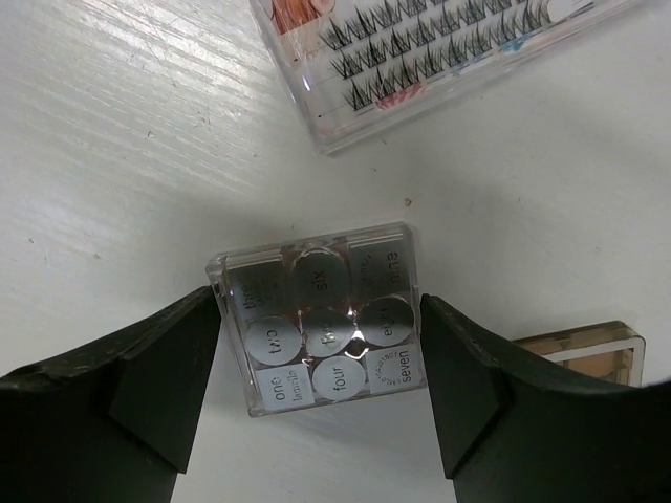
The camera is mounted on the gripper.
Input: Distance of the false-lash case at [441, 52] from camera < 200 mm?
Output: yes
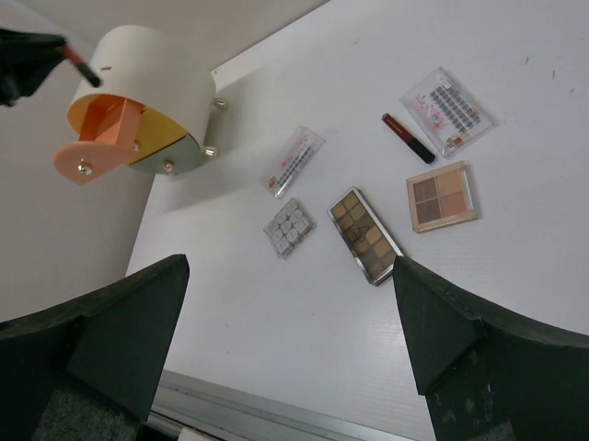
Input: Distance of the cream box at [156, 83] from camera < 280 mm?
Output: no
